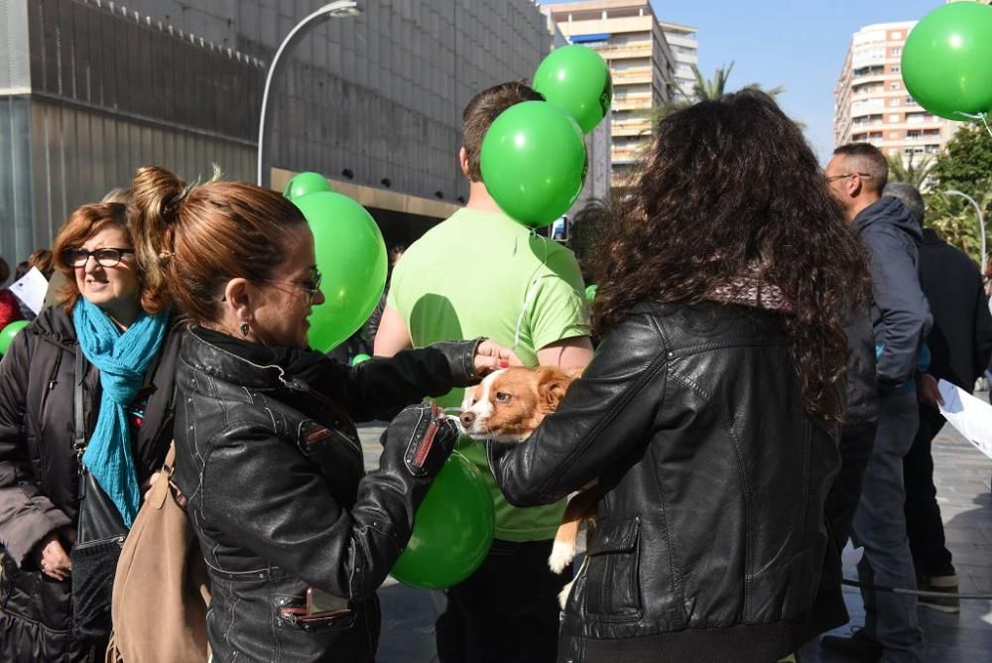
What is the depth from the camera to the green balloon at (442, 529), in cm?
203.9
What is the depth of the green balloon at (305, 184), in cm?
496.5
